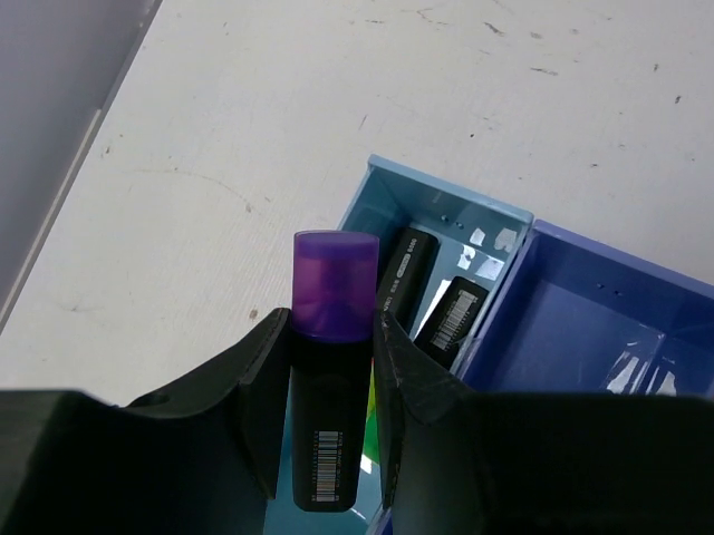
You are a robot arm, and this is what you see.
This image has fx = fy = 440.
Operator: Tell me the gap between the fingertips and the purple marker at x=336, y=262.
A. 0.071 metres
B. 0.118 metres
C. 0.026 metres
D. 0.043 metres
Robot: C
